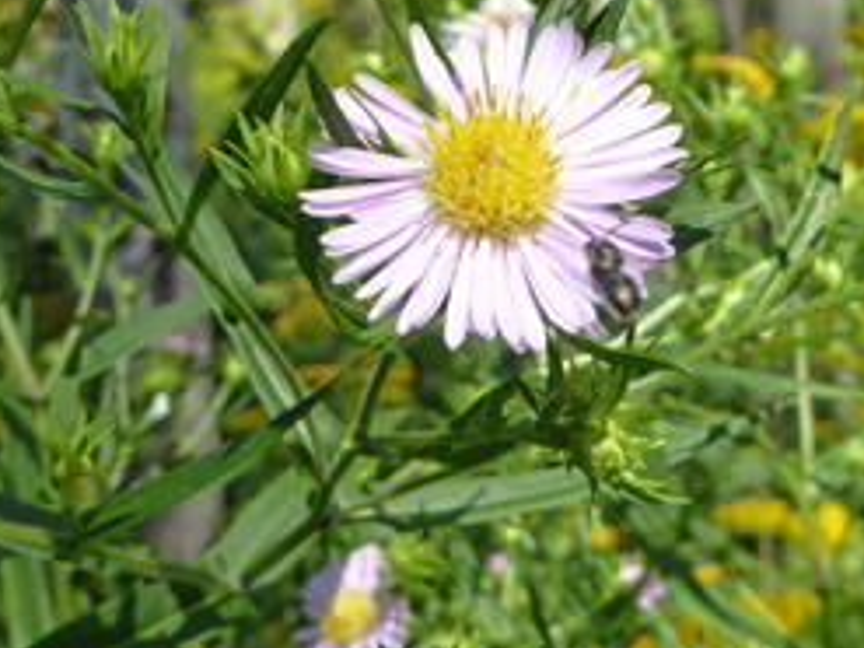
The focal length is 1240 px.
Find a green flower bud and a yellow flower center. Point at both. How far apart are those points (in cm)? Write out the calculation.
Green flower bud: pixel (127, 61), depth ≈ 9.8 cm
Yellow flower center: pixel (491, 173), depth ≈ 10.6 cm
Gap across the image ≈ 3.0 cm
Depth gap = 10.6 - 9.8 = 0.8 cm
Total distance = sqrt(gap across the image^2 + depth gap^2) = sqrt(3.0^2 + 0.8^2) = 3.1 cm
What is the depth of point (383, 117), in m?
0.107
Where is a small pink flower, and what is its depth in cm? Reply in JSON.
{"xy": [351, 618], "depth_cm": 16.1}
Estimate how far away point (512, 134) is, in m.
0.108
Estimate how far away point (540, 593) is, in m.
0.165
